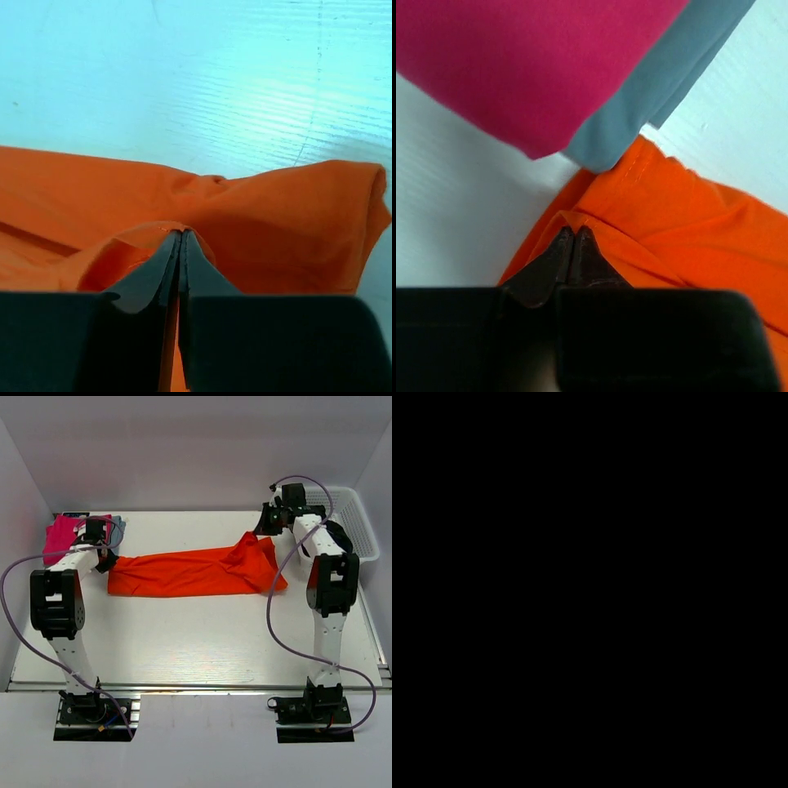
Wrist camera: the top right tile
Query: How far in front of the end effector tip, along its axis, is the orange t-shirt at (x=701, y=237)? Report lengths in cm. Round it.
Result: Something like 3 cm.
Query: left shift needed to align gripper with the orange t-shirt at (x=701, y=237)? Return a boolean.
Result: False
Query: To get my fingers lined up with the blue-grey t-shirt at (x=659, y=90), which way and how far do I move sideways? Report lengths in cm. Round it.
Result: Best guess: 4 cm to the right.
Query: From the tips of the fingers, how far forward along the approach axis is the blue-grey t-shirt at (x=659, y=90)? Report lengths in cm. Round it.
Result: Looks like 4 cm.
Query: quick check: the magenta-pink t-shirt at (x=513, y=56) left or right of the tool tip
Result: left
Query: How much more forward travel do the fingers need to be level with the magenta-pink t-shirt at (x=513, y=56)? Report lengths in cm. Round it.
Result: 2 cm more.
